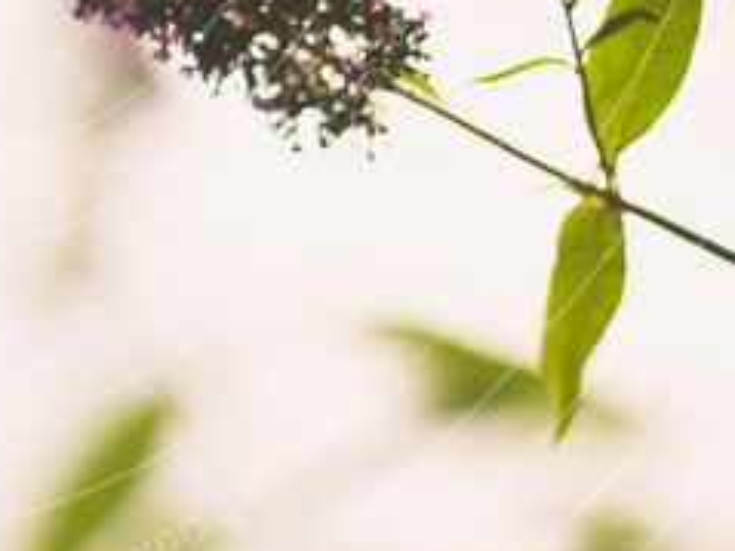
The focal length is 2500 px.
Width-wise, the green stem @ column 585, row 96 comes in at 0.2 cm.
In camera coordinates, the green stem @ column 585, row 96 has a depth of 57.6 cm.
